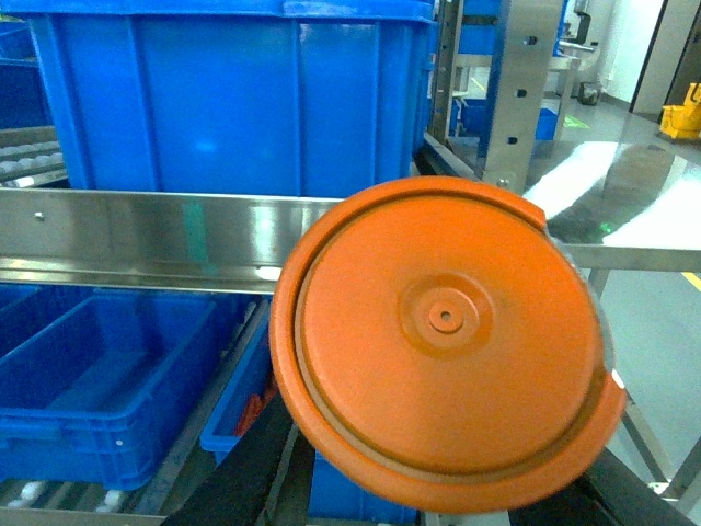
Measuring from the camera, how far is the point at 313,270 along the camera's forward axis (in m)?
0.066

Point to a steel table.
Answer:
[624, 219]

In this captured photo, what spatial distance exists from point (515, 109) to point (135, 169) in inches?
15.41

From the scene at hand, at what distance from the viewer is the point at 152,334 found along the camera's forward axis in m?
1.091

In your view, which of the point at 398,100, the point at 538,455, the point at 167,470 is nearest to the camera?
the point at 538,455

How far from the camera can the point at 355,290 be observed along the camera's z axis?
0.214ft

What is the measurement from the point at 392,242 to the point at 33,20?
17.42 inches

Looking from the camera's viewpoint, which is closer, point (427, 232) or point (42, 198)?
point (427, 232)

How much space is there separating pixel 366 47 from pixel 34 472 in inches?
33.16

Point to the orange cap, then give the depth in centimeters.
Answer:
(444,341), 6.5 centimeters

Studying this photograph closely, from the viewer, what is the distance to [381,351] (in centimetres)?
6.5

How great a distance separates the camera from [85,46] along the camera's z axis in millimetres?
357

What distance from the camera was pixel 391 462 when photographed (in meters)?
0.063

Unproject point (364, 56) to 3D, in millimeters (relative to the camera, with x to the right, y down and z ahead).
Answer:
(4, -172, 348)

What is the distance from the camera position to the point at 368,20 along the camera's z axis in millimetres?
333

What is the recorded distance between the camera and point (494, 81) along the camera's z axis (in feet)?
1.586

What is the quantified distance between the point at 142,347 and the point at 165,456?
1.211 feet

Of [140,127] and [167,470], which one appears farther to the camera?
[167,470]

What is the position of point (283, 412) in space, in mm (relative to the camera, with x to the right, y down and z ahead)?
(-12, 21, 67)
